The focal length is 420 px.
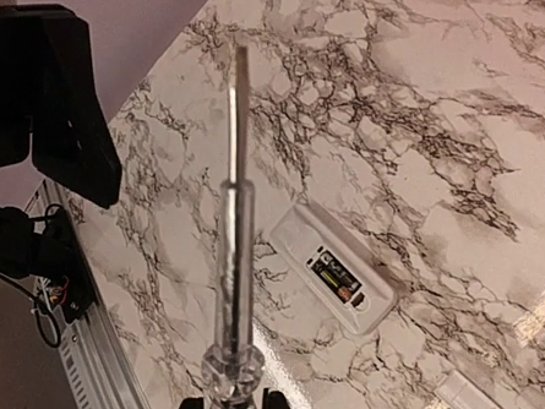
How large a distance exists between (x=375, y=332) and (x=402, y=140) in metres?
0.169

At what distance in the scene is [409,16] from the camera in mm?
401

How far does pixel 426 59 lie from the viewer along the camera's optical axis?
37.8 cm

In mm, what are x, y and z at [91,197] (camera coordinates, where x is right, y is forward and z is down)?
(-60, 131, -2)

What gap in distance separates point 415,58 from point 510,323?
25.7 centimetres

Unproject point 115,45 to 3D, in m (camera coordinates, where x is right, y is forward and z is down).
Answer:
(-0.250, 0.619, -0.259)

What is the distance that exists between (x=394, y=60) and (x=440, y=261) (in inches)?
8.00

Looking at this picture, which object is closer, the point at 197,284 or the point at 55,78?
the point at 55,78

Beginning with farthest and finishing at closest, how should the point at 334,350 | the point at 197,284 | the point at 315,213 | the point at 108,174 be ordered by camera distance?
1. the point at 197,284
2. the point at 315,213
3. the point at 334,350
4. the point at 108,174

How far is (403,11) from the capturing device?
1.336 feet

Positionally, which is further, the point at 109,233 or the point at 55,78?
the point at 109,233

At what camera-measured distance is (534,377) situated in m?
0.253

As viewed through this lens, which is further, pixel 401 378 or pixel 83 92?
pixel 401 378

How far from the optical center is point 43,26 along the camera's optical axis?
5.19 inches

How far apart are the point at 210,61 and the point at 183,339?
0.362 m

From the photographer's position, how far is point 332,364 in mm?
339

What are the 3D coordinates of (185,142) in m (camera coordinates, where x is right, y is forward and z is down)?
(-0.110, 0.525, -0.079)

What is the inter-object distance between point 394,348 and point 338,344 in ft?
0.163

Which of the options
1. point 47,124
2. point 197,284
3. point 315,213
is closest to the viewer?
point 47,124

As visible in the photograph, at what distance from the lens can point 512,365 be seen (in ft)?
0.868

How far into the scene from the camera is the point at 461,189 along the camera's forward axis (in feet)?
1.075

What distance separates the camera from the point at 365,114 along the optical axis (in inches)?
15.66

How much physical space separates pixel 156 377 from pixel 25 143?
0.351m
